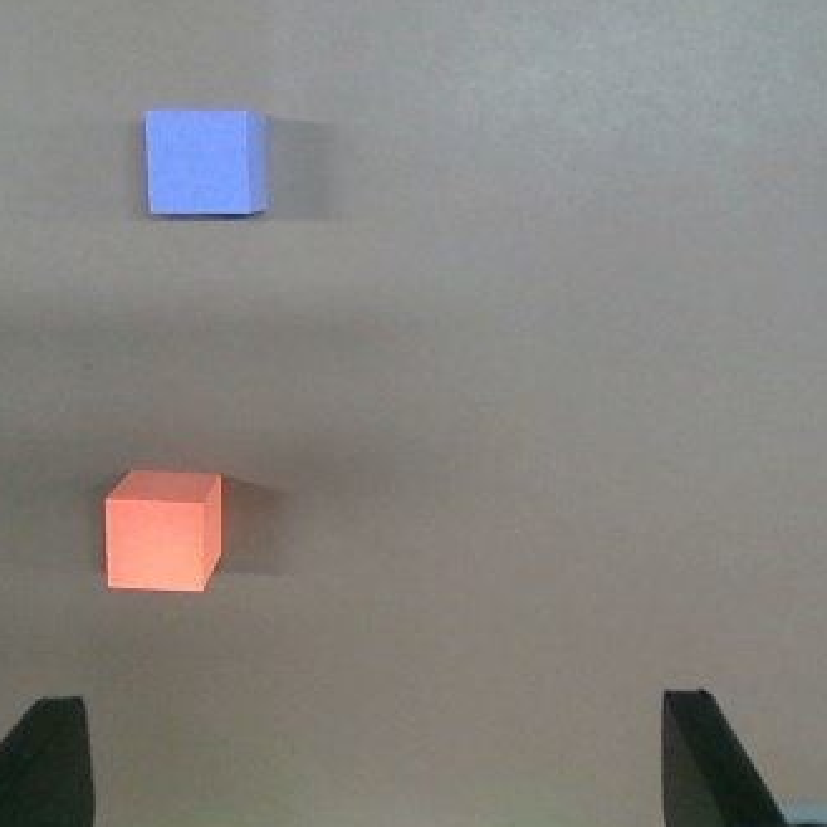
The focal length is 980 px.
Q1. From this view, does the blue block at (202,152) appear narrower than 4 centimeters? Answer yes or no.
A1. no

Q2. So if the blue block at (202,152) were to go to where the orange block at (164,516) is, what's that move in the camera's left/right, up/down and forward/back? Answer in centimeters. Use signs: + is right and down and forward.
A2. (-3.5, 22.0, 4.5)

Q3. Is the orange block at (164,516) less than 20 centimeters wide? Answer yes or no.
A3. yes

